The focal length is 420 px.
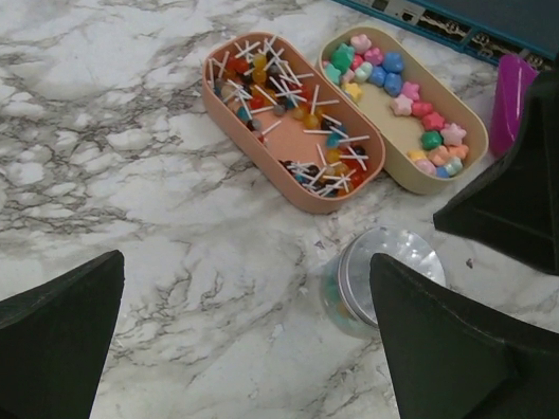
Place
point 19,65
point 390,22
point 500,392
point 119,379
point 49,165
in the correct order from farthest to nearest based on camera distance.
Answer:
point 390,22 > point 19,65 > point 49,165 > point 119,379 > point 500,392

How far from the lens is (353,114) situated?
404 mm

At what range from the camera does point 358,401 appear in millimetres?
345

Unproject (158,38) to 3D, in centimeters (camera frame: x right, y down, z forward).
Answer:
(-13.0, -18.2, 43.7)

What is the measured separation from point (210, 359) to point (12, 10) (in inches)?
15.84

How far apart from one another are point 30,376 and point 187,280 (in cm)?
26.7

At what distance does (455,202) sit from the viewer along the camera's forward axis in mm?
252

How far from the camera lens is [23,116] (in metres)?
0.375

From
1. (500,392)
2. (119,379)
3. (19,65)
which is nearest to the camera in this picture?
(500,392)

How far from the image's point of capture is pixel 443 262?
40.8 centimetres

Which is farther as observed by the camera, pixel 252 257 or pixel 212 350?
pixel 252 257

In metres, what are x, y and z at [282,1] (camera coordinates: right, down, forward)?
(0.003, -0.247, 0.491)

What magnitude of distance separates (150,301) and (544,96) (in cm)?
29.9

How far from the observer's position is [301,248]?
0.384 m

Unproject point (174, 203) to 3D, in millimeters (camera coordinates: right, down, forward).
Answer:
(-96, -5, 375)

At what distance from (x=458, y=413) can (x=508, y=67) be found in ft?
1.520

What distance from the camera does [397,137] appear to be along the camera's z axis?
44.5 centimetres

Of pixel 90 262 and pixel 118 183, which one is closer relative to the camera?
pixel 90 262

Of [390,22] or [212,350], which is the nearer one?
[212,350]

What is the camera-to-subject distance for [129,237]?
355mm

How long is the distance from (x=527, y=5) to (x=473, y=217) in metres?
0.408

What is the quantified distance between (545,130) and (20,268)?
36.6 cm

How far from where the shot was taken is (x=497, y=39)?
19.29 inches
